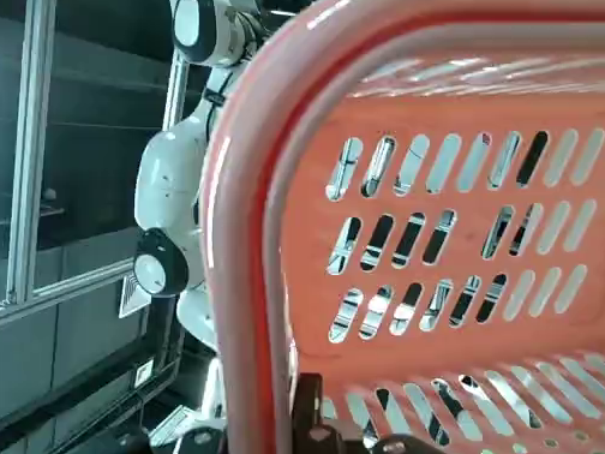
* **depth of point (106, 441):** 10 cm
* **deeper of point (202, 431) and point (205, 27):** point (205, 27)
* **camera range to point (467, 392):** 24 cm
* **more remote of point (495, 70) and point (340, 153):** point (340, 153)
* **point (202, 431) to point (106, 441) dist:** 2 cm
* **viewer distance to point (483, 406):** 23 cm
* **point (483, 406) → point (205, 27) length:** 67 cm
